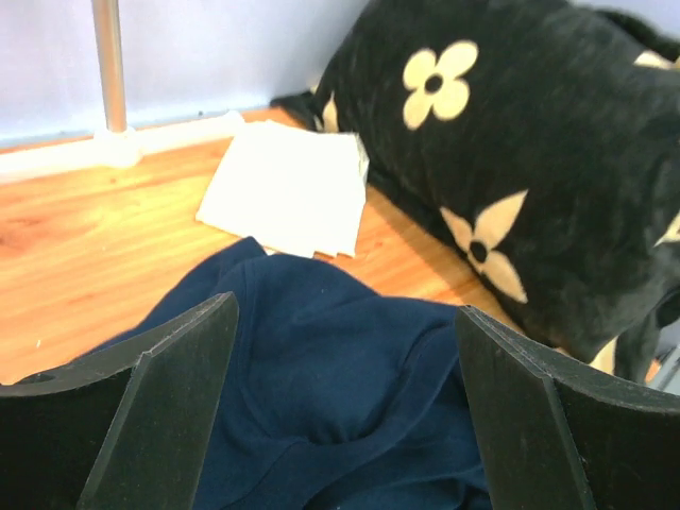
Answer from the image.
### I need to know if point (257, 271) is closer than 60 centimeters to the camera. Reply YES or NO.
YES

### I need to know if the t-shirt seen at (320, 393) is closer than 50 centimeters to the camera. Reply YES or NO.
YES

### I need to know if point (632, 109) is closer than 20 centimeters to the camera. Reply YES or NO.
NO

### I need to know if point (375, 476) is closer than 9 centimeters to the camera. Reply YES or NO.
NO

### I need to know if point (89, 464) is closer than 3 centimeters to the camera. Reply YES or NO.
NO

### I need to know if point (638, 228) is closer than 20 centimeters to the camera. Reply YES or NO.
NO

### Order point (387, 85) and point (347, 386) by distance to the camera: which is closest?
Point (347, 386)

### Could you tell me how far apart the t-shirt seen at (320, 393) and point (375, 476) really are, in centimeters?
Around 4.9 centimeters

